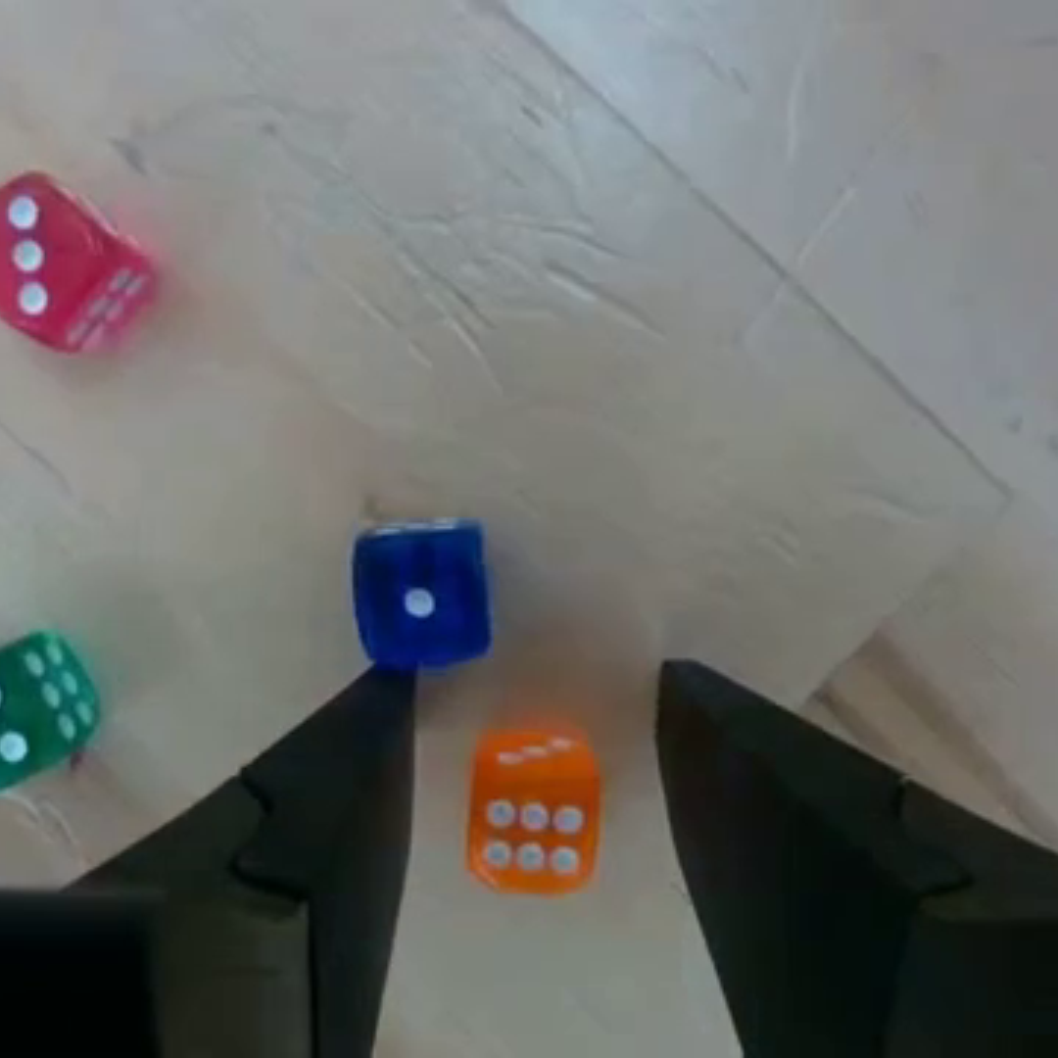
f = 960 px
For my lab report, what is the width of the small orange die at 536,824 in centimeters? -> Roughly 1.3 centimetres.
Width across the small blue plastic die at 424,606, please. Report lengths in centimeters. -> Roughly 1.3 centimetres.
